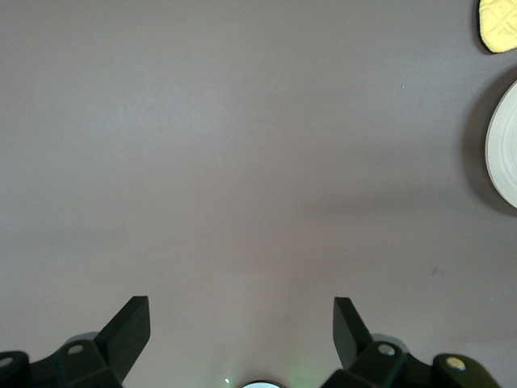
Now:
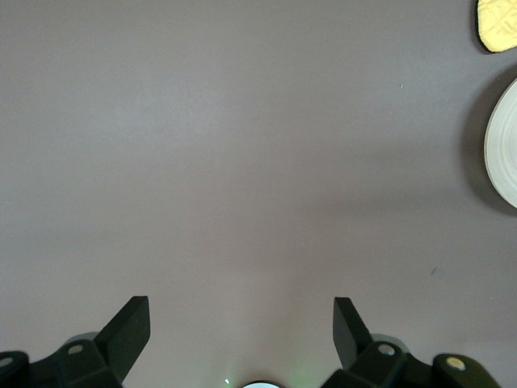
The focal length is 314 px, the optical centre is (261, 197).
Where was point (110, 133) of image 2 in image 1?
[111, 133]
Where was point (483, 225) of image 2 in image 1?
[484, 226]
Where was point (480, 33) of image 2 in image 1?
[481, 34]
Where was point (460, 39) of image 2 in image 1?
[461, 39]
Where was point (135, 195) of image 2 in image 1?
[135, 194]
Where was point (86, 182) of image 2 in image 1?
[87, 181]
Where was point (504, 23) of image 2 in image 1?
[505, 24]
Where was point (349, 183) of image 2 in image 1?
[350, 184]
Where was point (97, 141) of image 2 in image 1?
[98, 140]
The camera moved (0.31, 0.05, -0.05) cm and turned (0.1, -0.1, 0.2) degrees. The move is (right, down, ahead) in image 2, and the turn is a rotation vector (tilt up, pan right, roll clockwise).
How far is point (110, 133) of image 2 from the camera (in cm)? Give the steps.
In image 1: (111, 133)
Lens distortion: small
Corrected for the turn = (111, 133) rotated by (-0.1, 0.1, -0.2) degrees = (112, 134)
Shift in x = 112 - 110 = 2 px, too small to triangulate
Depth ≈ 61.1 cm
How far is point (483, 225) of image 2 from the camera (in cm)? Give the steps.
In image 1: (484, 226)
Lens distortion: small
Corrected for the turn = (484, 226) rotated by (-0.1, 0.1, -0.2) degrees = (485, 226)
Shift in x = 485 - 483 = 2 px, too small to triangulate
Depth ≈ 62.2 cm
